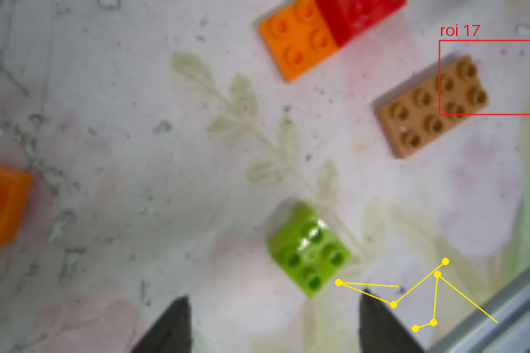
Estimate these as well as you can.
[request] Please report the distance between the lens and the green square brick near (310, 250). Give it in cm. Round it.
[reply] 14 centimetres
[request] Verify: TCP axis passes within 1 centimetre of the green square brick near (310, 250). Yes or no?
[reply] no
